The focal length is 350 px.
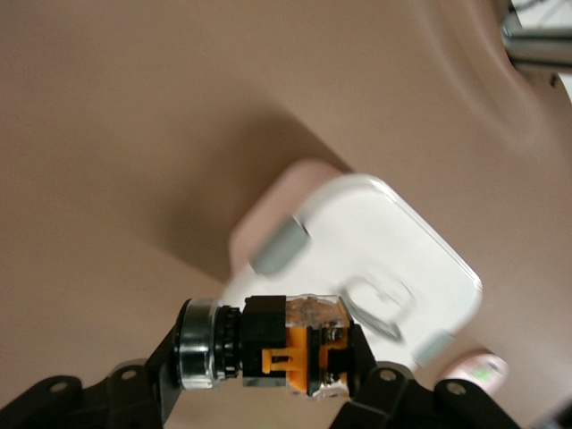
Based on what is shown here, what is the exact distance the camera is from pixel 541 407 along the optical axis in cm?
109.5

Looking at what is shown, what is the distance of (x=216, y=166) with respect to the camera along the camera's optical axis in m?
0.448

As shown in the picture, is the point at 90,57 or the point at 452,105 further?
the point at 452,105

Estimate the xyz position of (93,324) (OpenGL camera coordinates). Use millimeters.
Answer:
(-289, -158, -508)

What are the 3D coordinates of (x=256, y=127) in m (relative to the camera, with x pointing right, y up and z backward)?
(-0.042, 0.115, -0.439)

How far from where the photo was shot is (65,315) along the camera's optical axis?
0.488 meters

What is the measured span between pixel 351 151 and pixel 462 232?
0.954 ft

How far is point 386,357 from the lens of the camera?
47.5 centimetres

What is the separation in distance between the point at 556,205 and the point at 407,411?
74.2 centimetres

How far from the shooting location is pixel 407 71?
45.8 centimetres

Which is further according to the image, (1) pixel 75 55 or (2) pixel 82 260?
(2) pixel 82 260

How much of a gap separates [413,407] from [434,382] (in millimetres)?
881

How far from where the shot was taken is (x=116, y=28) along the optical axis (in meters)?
0.353

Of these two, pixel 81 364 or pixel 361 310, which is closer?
pixel 361 310

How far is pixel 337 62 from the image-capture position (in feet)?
1.403

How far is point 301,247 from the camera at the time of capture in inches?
13.71

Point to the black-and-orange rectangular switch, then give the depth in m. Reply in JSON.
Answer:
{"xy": [299, 344], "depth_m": 0.126}

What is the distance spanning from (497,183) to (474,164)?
2.90 inches
